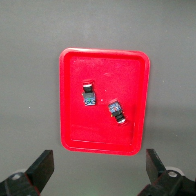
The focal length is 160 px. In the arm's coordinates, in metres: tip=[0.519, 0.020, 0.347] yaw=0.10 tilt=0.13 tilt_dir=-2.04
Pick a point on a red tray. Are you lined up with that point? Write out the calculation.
Red tray: at (105, 70)
Spot straight below the gripper: (114, 97)
Gap right in the picture ~ -0.029 m
Gap up in the picture ~ 0.087 m
Picture right, in the arm's axes = (cos(yaw), sin(yaw)) = (cos(0.10), sin(0.10)) = (0.995, 0.100)
Picture up, in the arm's axes = (-sin(yaw), cos(yaw)) = (-0.100, 0.995)
Move = gap right * picture right + gap up * picture up = -0.029 * (0.995, 0.100) + 0.087 * (-0.100, 0.995) = (-0.038, 0.084) m
Goal = tip + move = (0.519, 0.020) + (-0.038, 0.084) = (0.481, 0.104) m
Distance to move = sqrt((-0.038)**2 + 0.084**2) = 0.092 m
Lined up (within 0.02 m)? 0.092 >= 0.02, so no
